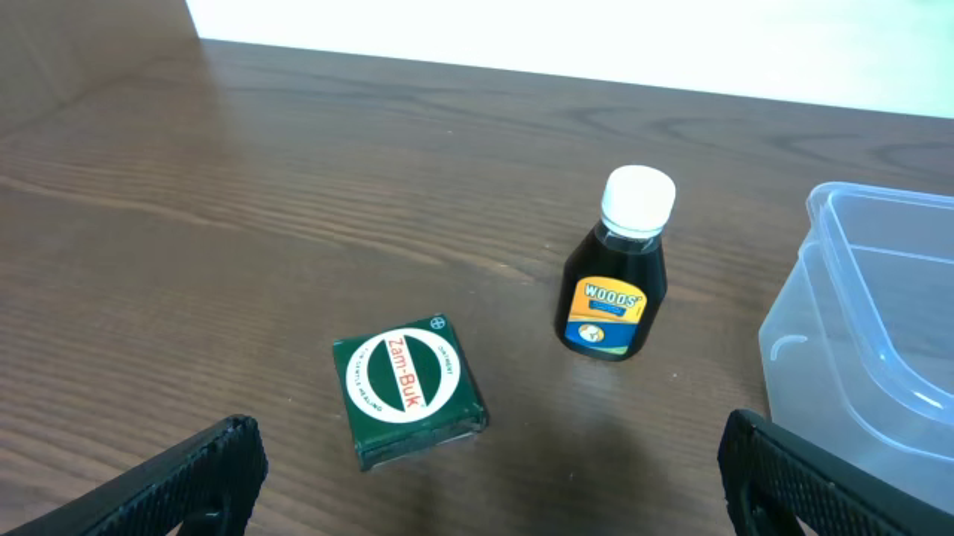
**From the dark bottle near (614, 270), is the gripper toward the left or right edge of the image? Answer in JSON.**
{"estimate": "left"}

**Does the white cap near (641, 188) fall outside a 9 inches radius around the gripper's fingertips? Answer in JSON.**
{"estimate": false}

**Moving the white cap near (641, 188) toward the dark bottle near (614, 270): up or down, as seen in the picture? Answer in JSON.**
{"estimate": "down"}

